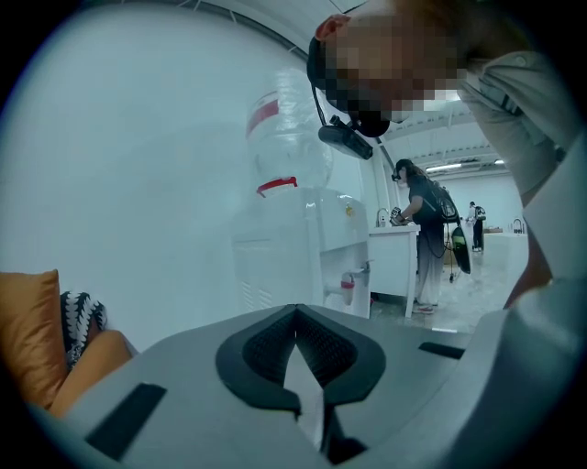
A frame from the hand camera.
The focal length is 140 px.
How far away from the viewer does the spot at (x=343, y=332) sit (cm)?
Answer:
6.6 cm
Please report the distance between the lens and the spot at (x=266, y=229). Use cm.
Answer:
25.3 cm
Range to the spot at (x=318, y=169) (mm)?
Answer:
323 mm
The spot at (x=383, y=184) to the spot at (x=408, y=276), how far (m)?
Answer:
2.547 m
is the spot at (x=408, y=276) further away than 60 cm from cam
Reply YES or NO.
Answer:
YES
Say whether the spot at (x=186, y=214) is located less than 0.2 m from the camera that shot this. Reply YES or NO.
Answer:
NO
